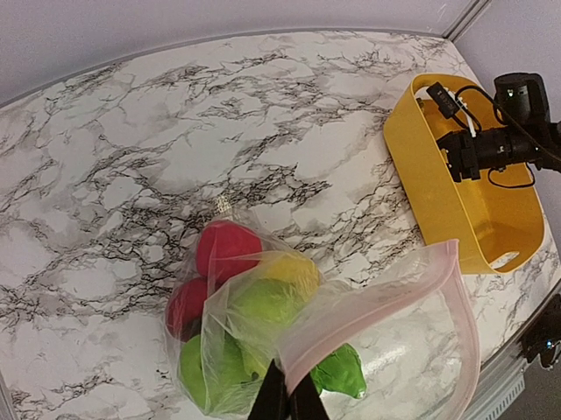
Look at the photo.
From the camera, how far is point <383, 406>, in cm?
around 34.2 cm
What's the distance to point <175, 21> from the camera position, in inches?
around 15.9 in
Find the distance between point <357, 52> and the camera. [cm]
around 51.9 cm
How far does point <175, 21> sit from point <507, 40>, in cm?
around 76.9 cm
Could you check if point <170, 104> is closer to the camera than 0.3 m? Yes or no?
no
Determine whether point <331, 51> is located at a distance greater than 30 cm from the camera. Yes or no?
yes
